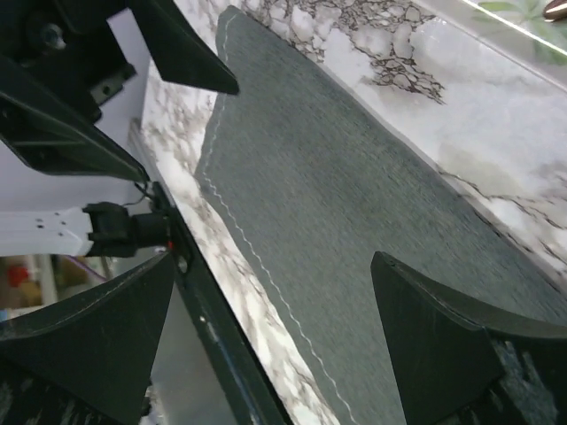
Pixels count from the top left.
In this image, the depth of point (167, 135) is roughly 61.6 cm.
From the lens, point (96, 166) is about 20.5 cm away.
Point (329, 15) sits 29.7 cm from the camera.
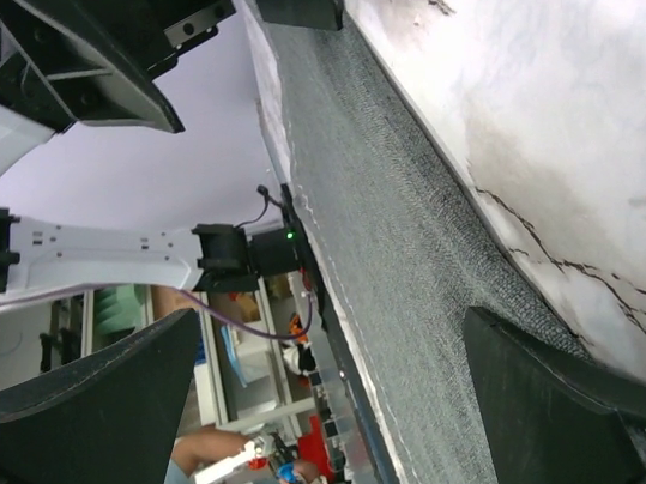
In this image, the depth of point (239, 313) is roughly 280.2 cm.
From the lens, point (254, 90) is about 78.0 cm away.
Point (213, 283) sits 59.7 cm from the camera.
